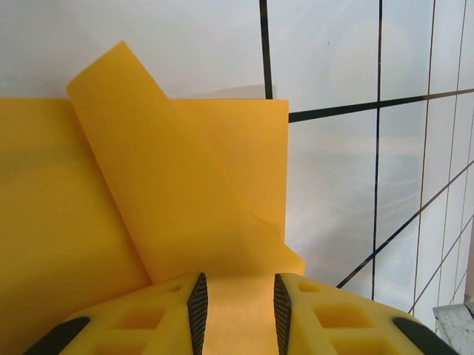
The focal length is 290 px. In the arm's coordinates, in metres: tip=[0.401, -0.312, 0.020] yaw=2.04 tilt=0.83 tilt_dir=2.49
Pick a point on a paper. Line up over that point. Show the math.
Paper: at (155, 170)
Where the gripper would land: (226, 278)
Gap right in the picture ≈ -0.025 m
Gap up in the picture ≈ 0.039 m
Picture right, in the arm's axes = (cos(yaw), sin(yaw)) = (cos(2.04), sin(2.04)) = (-0.452, 0.892)
Picture up, in the arm's axes = (-sin(yaw), cos(yaw)) = (-0.892, -0.452)
Move = gap right × picture right + gap up × picture up = -0.025 × (-0.452, 0.892) + 0.039 × (-0.892, -0.452) = (-0.023, -0.040) m
Goal = tip + move = (0.401, -0.312) + (-0.023, -0.040) = (0.378, -0.352) m
Length of the move = √((-0.023)² + (-0.040)²) = 0.046 m
Lined up before moving (within 0.02 m)? 0.046 ≥ 0.02, so no
